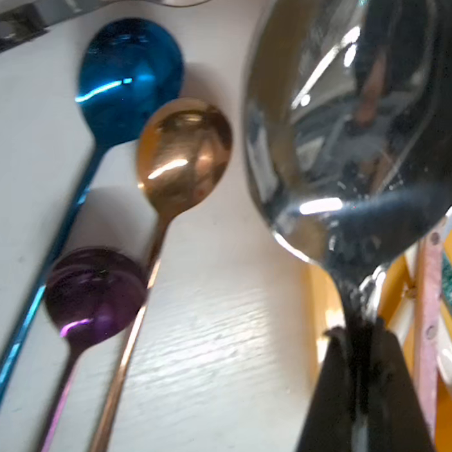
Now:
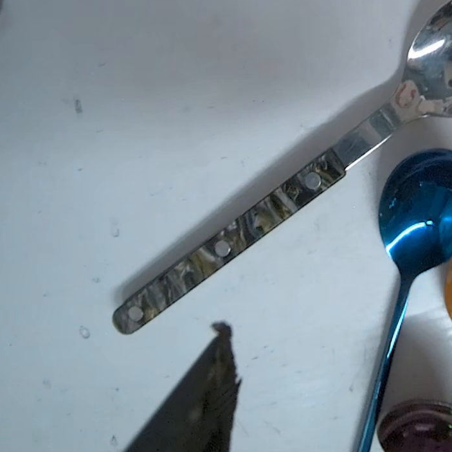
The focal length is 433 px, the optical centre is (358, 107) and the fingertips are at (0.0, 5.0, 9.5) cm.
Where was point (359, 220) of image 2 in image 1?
[57, 87]
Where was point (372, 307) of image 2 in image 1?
[59, 177]
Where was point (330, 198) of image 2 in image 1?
[26, 59]
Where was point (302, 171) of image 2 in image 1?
out of view
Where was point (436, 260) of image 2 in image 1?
[132, 123]
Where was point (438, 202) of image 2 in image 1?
[132, 58]
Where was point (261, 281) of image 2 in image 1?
out of view
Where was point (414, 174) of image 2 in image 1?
[111, 31]
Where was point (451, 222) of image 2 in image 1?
[146, 80]
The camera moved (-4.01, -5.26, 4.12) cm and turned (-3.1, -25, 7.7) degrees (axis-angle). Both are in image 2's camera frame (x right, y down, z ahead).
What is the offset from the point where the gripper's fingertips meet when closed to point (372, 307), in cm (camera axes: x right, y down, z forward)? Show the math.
Same point in image 1: (59, 177)
Lens distortion: small
Corrected for the turn = (59, 177) rotated by (3.1, 25, -7.7) degrees = (293, 165)
Shift in y = 165 - 307 = -142 px
Pixels from centre = 165 - 107 = 58 px
Depth = (focal length * move down - pixels from centre * move ahead) / shift = (433 * (-5.26) - 58 * 4.12) / (-142) = (-2277.58 - 238.96) / (-142) = -2516.54 / (-142) = 17.7 cm
Right of the camera ~ 0.6 cm
Down from the camera ~ 7.7 cm
Offset = (right, down, depth) - fingertips = (0.6, 7.7, 17.7) - (0.0, 5.0, 9.5) = (0.6, 2.7, 8.2) cm
If I closed now, would that point be between the fingertips? no
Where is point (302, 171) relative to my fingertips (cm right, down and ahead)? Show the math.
Same point in image 1: out of view, so can't triangulate
Estimated depth ~ 17.2 cm
Right of the camera = (x - centre x) * depth / focal length = (302 - 358) * 17.2 / 433 = -2.2 cm
Down from the camera = (y - centre y) * depth / focal length = (171 - 107) * 17.2 / 433 = 2.5 cm
Offset = (right, down, depth) - fingertips = (-2.2, 2.5, 17.2) - (0.0, 5.0, 9.5) = (-2.2, -2.5, 7.7) cm
If I closed now, would that point be between the fingertips? no
